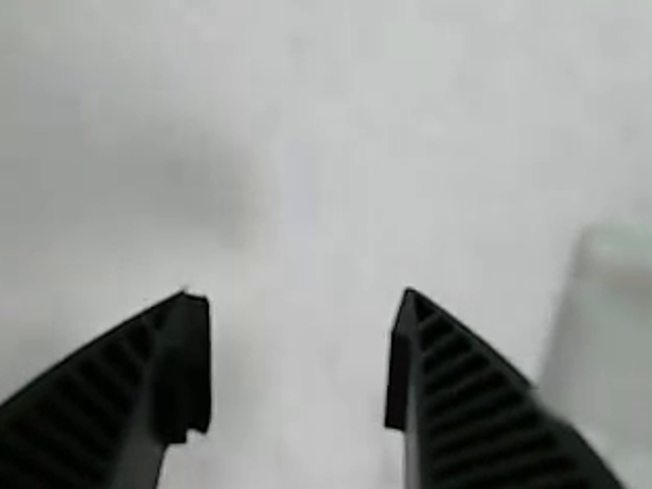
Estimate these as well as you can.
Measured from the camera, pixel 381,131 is 152 millimetres away.
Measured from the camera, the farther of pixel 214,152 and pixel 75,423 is pixel 214,152.
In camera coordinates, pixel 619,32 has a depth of 155 millimetres.
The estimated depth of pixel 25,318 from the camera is 147 millimetres.
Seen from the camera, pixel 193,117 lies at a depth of 146 millimetres.
